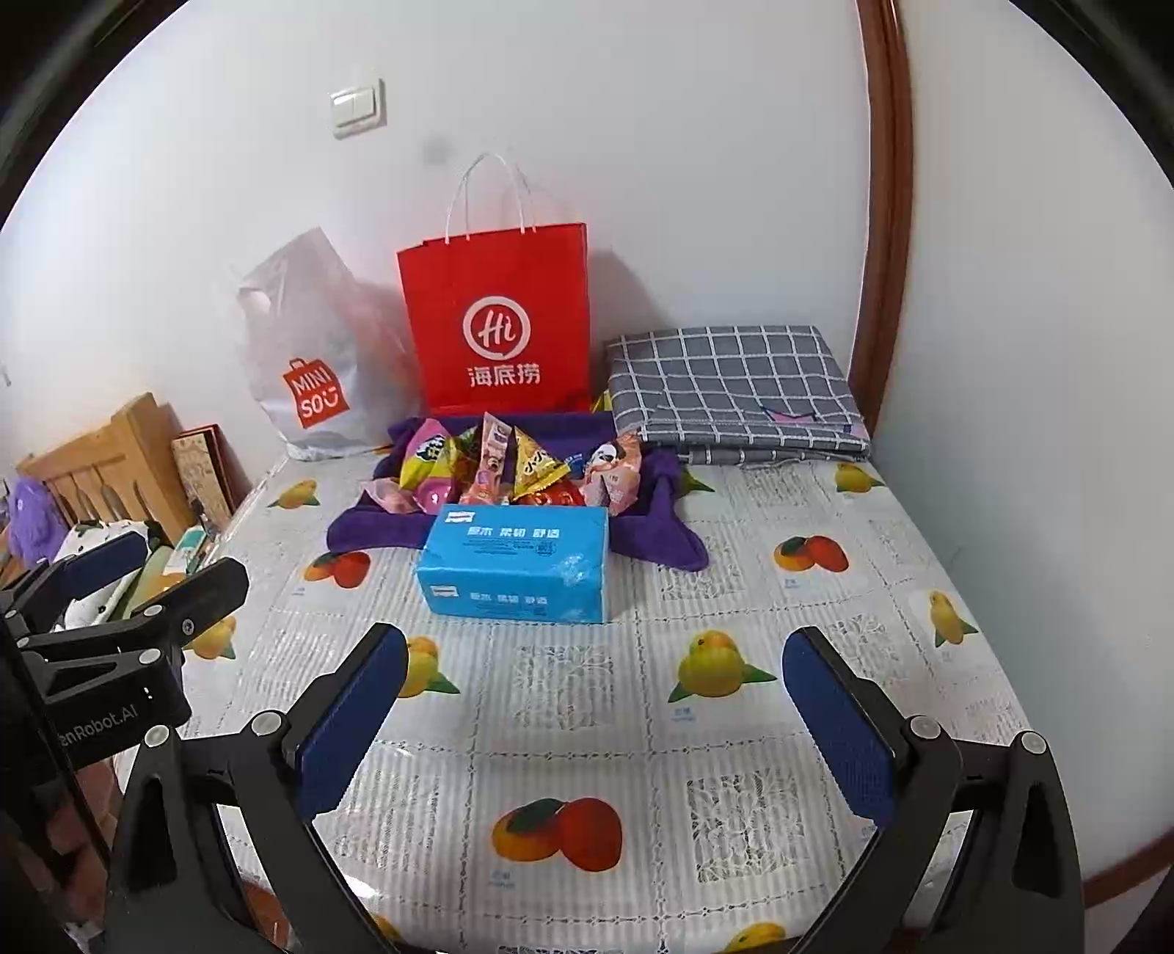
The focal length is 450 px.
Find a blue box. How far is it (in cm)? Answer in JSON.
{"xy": [532, 564], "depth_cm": 34.4}
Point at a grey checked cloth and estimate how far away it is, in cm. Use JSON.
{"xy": [715, 392], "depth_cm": 57.5}
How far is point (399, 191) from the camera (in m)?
0.502
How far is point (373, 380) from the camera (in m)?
0.533
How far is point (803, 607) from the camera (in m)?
0.366
